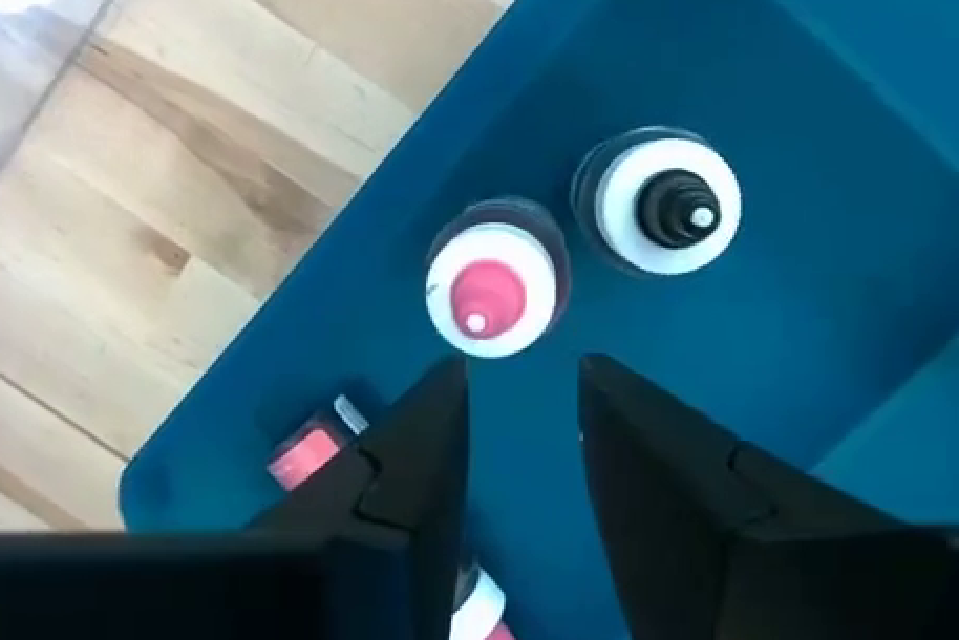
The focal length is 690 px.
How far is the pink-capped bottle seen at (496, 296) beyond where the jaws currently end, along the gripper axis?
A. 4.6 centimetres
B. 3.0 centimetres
B
